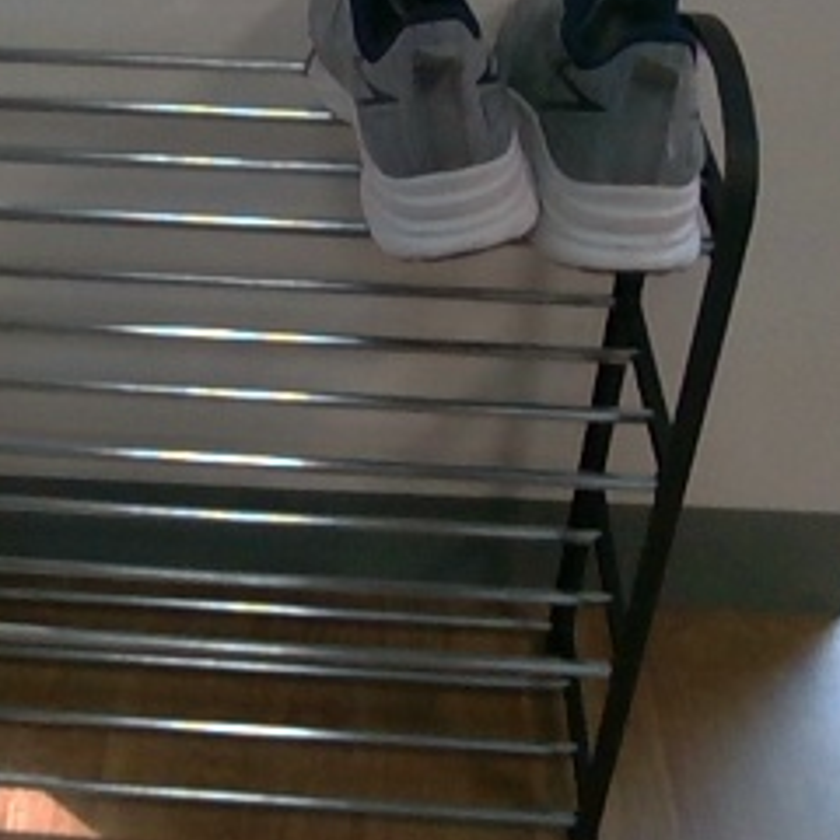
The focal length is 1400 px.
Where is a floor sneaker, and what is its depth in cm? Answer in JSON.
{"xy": [600, 57], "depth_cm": 63.3}
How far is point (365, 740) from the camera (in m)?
0.94
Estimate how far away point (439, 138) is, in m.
0.66
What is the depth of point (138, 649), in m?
0.93
